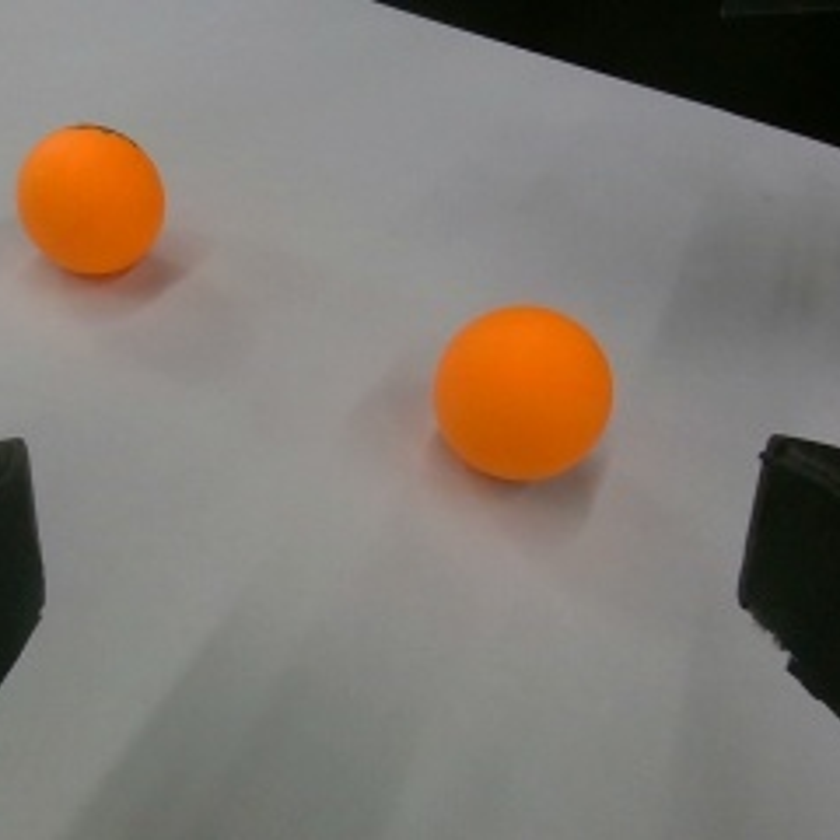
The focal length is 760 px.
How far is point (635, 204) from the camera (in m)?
0.30
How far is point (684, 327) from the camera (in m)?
0.24
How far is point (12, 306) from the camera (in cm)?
20.9
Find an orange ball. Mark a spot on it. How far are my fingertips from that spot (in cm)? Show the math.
Where the fingertips would meet: at (376, 470), depth ≈ 11.4 cm
Orange ball: at (526, 369), depth ≈ 15.9 cm
Ahead = object depth − fingertip depth = 15.9 − 11.4 = 4.5 cm
Right of the fingertips ≈ 3.5 cm
Down from the fingertips ≈ -1.8 cm
Distance = √(ahead² + right² + down²) = √(4.5² + 3.5² + (-1.8)²) = 6.0 cm
